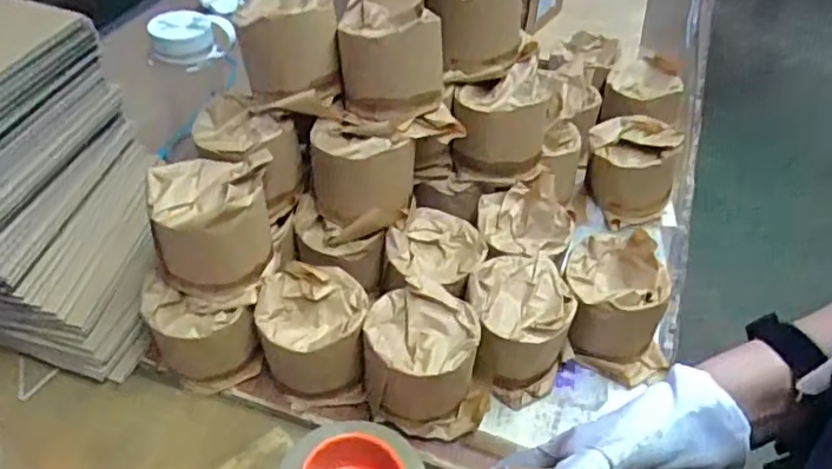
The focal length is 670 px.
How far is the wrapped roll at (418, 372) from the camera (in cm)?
58.4
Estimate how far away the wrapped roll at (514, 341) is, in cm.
62.1
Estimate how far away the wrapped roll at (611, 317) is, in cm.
63.1
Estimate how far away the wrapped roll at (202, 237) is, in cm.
58.0
